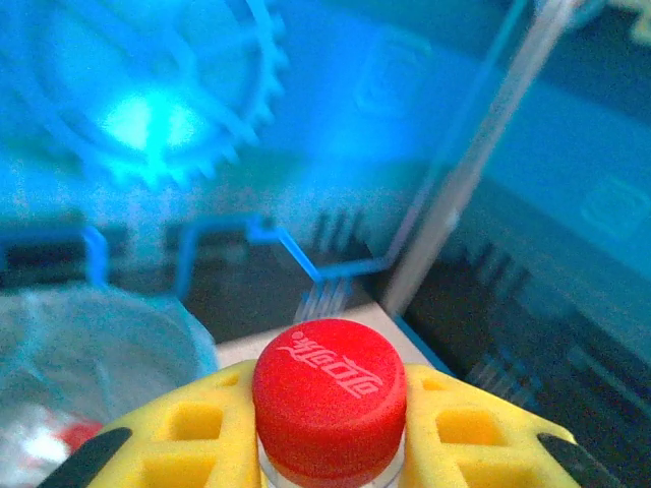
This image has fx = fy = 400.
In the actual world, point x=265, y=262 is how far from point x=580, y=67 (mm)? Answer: 616 mm.
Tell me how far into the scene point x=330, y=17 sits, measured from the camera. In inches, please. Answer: 18.7 in.
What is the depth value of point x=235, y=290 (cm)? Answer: 67.9 cm.
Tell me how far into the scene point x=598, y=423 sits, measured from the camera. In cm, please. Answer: 68.1 cm.
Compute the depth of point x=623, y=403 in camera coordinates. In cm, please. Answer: 64.7 cm.
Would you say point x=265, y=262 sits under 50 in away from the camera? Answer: Yes.
